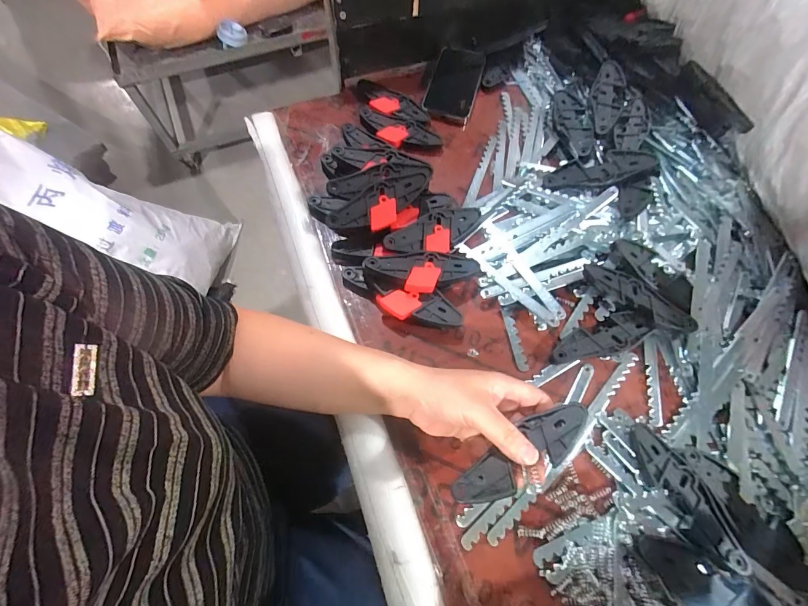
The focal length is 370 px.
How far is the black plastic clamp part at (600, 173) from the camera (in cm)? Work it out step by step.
Edges: (543, 188), (654, 155)
Real size ≈ 14.7 cm
Size in the image = √((654 - 543)² + (188 - 155)²) = 116 px
Distance from the camera = focal length · real size / size in the image = 370 · 14.7 / 116 = 46.9 cm
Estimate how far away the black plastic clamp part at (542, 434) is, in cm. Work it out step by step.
Edges: (466, 504), (579, 403)
Real size ≈ 12.2 cm
Size in the image = √((579 - 466)² + (504 - 403)²) = 152 px
Distance from the camera = focal length · real size / size in the image = 370 · 12.2 / 152 = 29.7 cm
